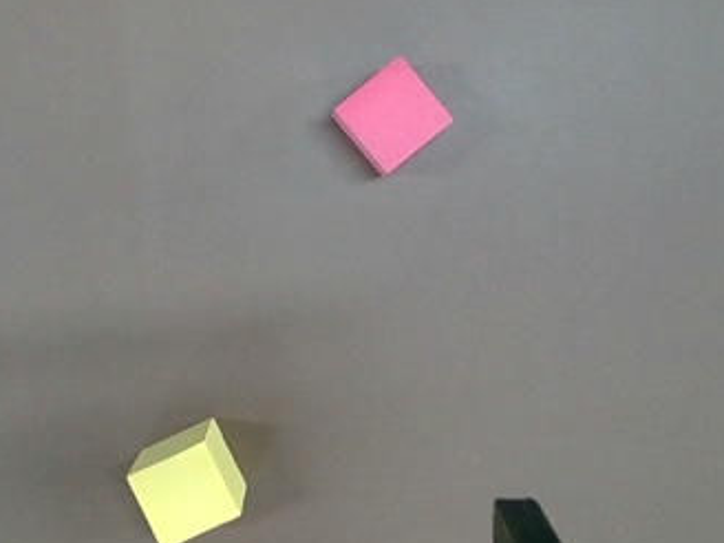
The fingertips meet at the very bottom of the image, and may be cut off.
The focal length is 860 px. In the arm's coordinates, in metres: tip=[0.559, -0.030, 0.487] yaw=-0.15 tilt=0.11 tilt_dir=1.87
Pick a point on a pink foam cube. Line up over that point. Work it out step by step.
Pink foam cube: pixel (394, 115)
Going straight down, the gripper lands at: (311, 276)
Gap right in the image ≈ 0.059 m
Gap up in the image ≈ 0.116 m
Image right, in the arm's axes = (cos(yaw), sin(yaw)) = (cos(-0.15), sin(-0.15)) = (0.989, -0.149)
Image up, in the arm's axes = (-sin(yaw), cos(yaw)) = (0.149, 0.989)
Move = gap right × image right + gap up × image up = 0.059 × (0.989, -0.149) + 0.116 × (0.149, 0.989) = (0.076, 0.106) m
Goal = tip + move = (0.559, -0.030) + (0.076, 0.106) = (0.635, 0.076) m
Length of the move = √(0.076² + 0.106²) = 0.130 m
Lined up already (within 0.02 m)? 0.130 ≥ 0.02, so no
